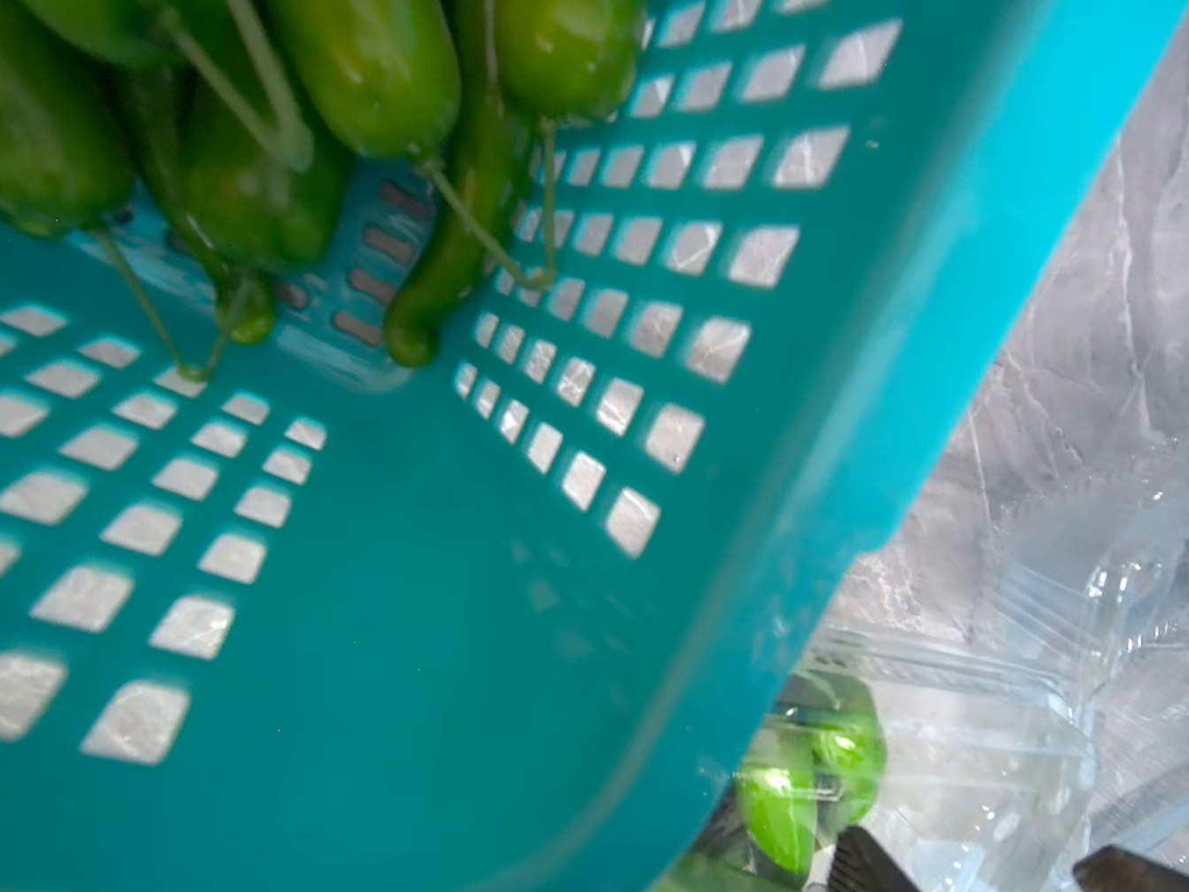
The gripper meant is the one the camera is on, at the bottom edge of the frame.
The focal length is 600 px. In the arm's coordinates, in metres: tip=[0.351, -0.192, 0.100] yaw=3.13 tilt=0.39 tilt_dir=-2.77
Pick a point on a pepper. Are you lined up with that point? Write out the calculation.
Pepper: pixel (24, 127)
Where the gripper would land: (544, 619)
Offset right in the picture ~ -0.076 m
Offset up in the picture ~ 0.102 m
Picture right, in the arm's axes = (cos(yaw), sin(yaw)) = (cos(3.13), sin(3.13)) = (-1.000, 0.012)
Picture up, in the arm's axes = (-sin(yaw), cos(yaw)) = (-0.012, -1.000)
Move = offset right * picture right + offset up * picture up = -0.076 * (-1.000, 0.012) + 0.102 * (-0.012, -1.000) = (0.075, -0.103) m
Target = tip + move = (0.351, -0.192) + (0.075, -0.103) = (0.426, -0.295) m
Distance to move = sqrt(0.075**2 + (-0.103)**2) = 0.127 m
Lined up (within 0.02 m)? 0.127 >= 0.02, so no
